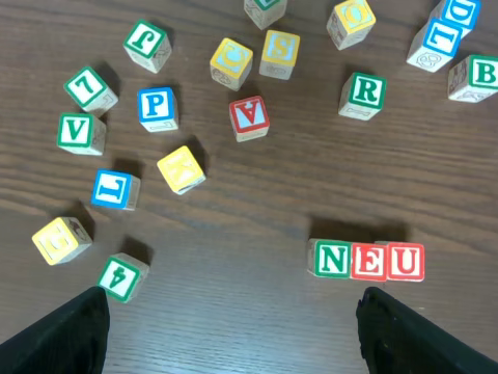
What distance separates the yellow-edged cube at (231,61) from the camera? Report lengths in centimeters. 29.7 cm.
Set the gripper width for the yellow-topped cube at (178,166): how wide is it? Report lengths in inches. 1.2 in.
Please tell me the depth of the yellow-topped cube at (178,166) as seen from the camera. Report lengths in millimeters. 287 mm.
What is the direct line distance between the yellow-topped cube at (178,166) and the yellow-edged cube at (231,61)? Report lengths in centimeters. 10.4 cm.
